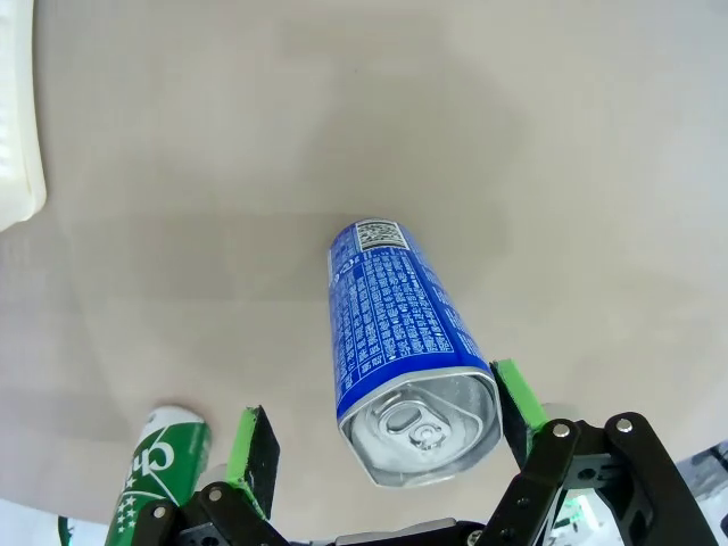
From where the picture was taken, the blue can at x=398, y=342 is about 0.126 metres away.
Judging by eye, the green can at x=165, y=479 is 0.207 metres from the camera.
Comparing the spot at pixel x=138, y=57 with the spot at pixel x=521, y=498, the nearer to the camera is the spot at pixel x=521, y=498.
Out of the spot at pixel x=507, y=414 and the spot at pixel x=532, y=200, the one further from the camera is the spot at pixel x=532, y=200.
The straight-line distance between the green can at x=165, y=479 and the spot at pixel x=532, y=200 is 0.273 metres.
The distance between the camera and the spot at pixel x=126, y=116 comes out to 0.179 metres.
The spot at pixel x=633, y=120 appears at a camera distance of 0.203 metres.
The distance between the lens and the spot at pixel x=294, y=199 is 0.211 metres.
